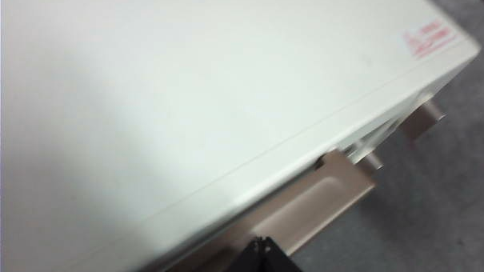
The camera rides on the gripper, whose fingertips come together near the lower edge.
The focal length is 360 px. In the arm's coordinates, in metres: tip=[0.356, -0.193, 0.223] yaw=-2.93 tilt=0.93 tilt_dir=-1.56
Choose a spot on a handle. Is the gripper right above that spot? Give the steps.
Handle: at (319, 200)
Going straight down, the gripper lands at: (258, 271)
Error right in the image: about 0.030 m
Error up in the image: about 0.036 m
Image right, in the arm's axes = (cos(yaw), sin(yaw)) = (cos(-2.93), sin(-2.93)) = (-0.978, -0.210)
Image up, in the arm's axes = (-sin(yaw), cos(yaw)) = (0.210, -0.978)
Move = error right * image right + error up * image up = 0.030 * (-0.978, -0.210) + 0.036 * (0.210, -0.978) = (-0.022, -0.042) m
New position = tip + move = (0.356, -0.193) + (-0.022, -0.042) = (0.334, -0.235) m
Length of the move = sqrt((-0.022)^2 + (-0.042)^2) = 0.047 m
Lined up (within 0.02 m)? 0.047 >= 0.02, so no
